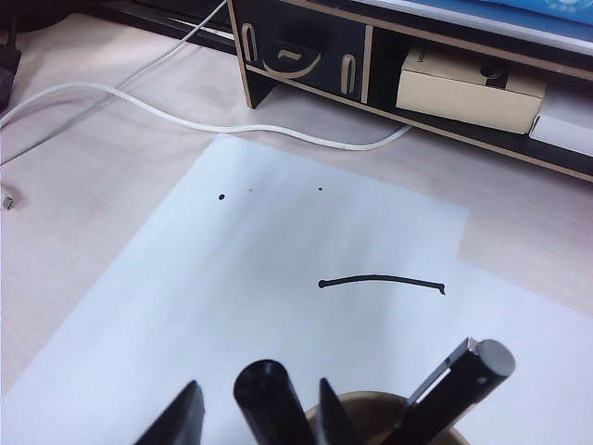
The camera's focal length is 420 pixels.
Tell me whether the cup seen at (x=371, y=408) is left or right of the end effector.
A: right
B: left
A
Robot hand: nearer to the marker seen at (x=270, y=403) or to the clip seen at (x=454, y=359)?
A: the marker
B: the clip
A
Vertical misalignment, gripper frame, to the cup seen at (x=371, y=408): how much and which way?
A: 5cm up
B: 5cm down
B
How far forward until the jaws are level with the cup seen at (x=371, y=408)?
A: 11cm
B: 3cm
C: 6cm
B
